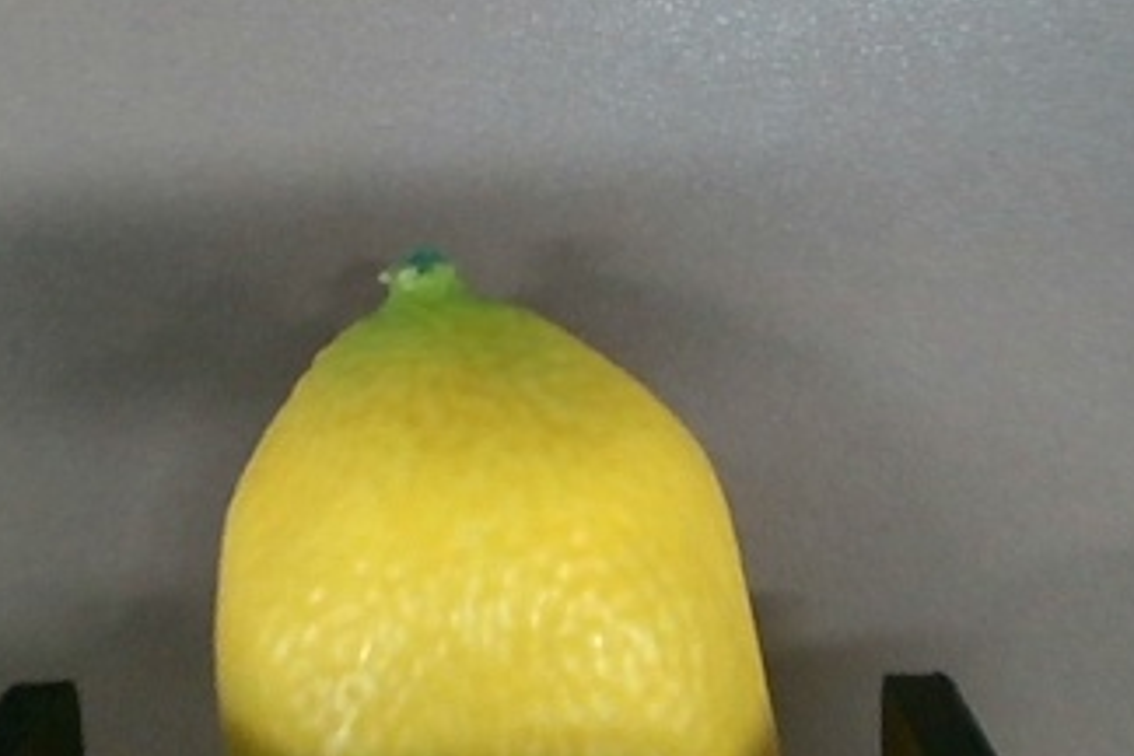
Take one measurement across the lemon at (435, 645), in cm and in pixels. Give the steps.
Real size ≈ 5.7 cm
Endpoints: (218, 645), (757, 645)
Size in the image = 757 − 218 = 539 px
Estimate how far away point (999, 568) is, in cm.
18.2
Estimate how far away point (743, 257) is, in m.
0.179
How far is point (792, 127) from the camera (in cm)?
17.7
